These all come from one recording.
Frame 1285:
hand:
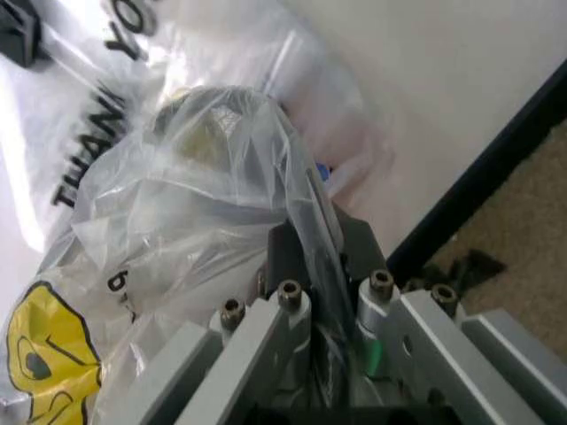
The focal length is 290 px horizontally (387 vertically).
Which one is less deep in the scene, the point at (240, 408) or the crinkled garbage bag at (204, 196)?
point at (240, 408)
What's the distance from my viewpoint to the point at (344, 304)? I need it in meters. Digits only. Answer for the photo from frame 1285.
0.101
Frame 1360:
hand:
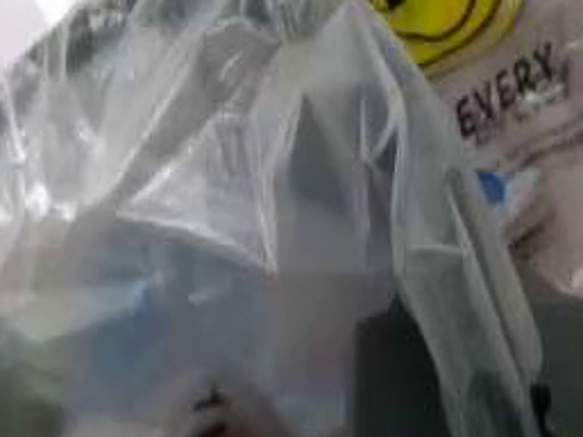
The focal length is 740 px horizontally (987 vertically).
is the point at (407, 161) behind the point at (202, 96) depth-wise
no
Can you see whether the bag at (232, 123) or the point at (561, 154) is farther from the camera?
point at (561, 154)
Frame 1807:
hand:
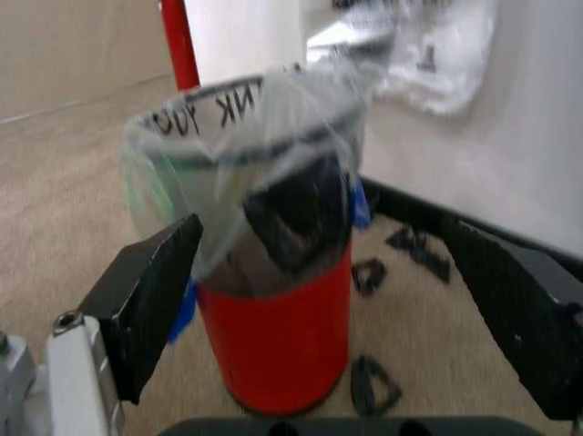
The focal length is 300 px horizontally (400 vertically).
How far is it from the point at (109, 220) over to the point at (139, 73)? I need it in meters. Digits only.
1.570
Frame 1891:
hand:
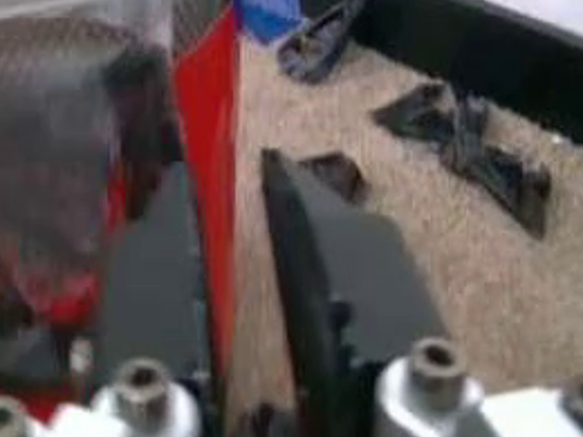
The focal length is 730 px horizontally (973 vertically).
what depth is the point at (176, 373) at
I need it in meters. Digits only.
0.092
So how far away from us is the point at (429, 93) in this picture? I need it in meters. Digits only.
0.527
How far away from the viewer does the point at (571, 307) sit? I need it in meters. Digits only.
0.401
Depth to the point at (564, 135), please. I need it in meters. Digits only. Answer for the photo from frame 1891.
0.492
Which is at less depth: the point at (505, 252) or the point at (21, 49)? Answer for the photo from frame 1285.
point at (21, 49)
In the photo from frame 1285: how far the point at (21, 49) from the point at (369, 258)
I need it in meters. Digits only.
0.351
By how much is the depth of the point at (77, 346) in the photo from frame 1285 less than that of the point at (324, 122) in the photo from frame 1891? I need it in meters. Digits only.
0.362
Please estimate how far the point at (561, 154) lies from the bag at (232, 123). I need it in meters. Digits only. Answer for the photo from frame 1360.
0.247
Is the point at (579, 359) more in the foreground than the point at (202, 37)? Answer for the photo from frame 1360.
yes
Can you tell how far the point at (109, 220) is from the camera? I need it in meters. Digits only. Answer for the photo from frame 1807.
0.741
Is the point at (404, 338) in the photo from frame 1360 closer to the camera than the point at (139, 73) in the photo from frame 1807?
yes
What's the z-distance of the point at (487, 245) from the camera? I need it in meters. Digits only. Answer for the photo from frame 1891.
0.431
